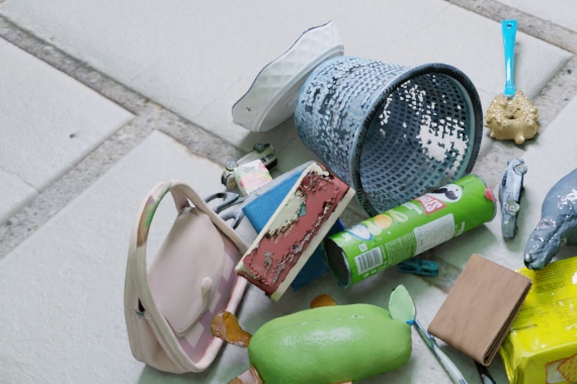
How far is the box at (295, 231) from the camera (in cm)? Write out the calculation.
Edges: (316, 162), (261, 290)
Physical size across the view ≈ 17.2 cm
Apparent size = √((316 − 261)² + (290 − 162)²) = 139 px
Focal length ≈ 930 px
Depth = focal length × physical size ÷ apparent size = 930 × 17.2 ÷ 139 = 115.1 cm
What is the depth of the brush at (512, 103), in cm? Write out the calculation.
Edges: (514, 18), (514, 142)
Physical size across the view ≈ 18.8 cm
Apparent size = 142 − 18 = 124 px
Depth = focal length × physical size ÷ apparent size = 930 × 18.8 ÷ 124 = 141.0 cm
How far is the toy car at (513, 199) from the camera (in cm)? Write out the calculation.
Edges: (517, 158), (505, 240)
Physical size across the view ≈ 11.3 cm
Apparent size = √((517 − 505)² + (240 − 158)²) = 83 px
Depth = focal length × physical size ÷ apparent size = 930 × 11.3 ÷ 83 = 126.6 cm
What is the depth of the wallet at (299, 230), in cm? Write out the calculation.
Edges: (315, 163), (266, 295)
Physical size across the view ≈ 18.4 cm
Apparent size = √((315 − 266)² + (295 − 163)²) = 141 px
Depth = focal length × physical size ÷ apparent size = 930 × 18.4 ÷ 141 = 121.4 cm
